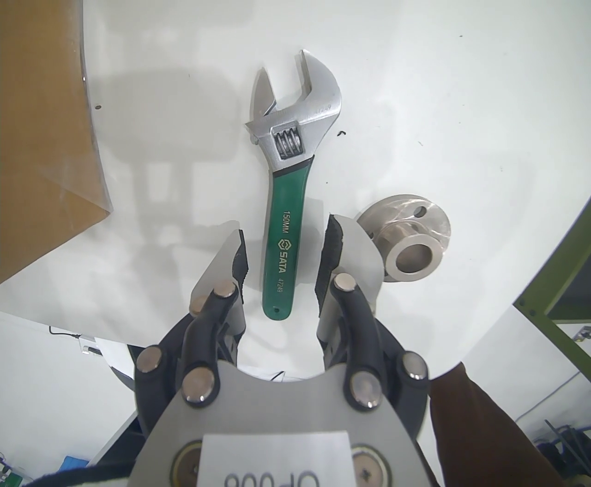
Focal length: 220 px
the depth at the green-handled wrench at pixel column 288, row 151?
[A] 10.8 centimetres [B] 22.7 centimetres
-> A
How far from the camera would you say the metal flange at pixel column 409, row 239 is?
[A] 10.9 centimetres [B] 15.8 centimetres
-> A
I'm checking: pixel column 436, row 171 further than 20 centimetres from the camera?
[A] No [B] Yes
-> A
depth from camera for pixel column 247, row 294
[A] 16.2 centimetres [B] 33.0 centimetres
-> A
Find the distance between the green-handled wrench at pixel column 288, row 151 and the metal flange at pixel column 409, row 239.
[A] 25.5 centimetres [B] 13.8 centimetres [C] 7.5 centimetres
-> C
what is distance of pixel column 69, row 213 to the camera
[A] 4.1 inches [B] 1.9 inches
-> A
